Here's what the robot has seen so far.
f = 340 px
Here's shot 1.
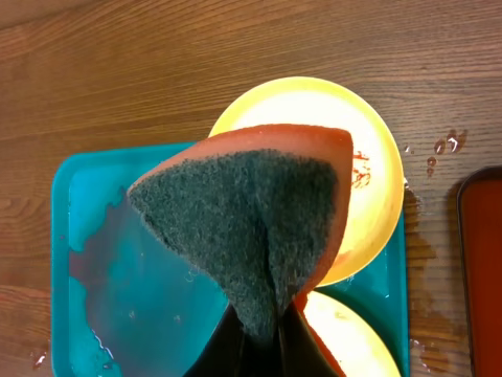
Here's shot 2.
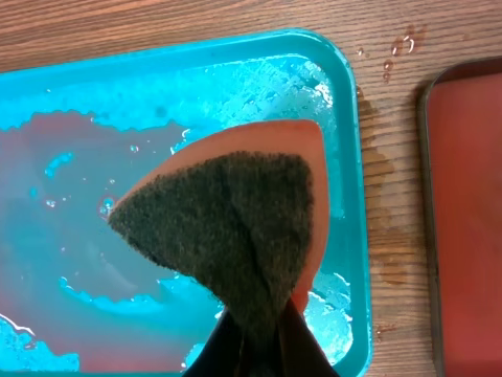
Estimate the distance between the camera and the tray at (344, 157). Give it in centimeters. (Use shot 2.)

26.2cm

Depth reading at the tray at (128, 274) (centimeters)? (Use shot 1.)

40.2cm

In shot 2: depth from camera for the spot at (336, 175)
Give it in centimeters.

26.8cm

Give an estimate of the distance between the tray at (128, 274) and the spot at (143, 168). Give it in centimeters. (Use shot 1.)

12.5cm

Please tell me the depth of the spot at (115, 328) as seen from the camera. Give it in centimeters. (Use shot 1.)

40.8cm

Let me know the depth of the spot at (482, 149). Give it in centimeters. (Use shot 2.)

24.7cm

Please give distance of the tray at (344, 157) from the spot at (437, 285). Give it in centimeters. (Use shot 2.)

12.6cm

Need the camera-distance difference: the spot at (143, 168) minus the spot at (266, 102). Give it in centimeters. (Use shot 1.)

8.8cm

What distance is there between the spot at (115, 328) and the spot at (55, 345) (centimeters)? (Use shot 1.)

9.2cm

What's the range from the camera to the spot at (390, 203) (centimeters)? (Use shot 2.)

26.8cm

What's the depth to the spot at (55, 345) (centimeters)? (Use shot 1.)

43.0cm

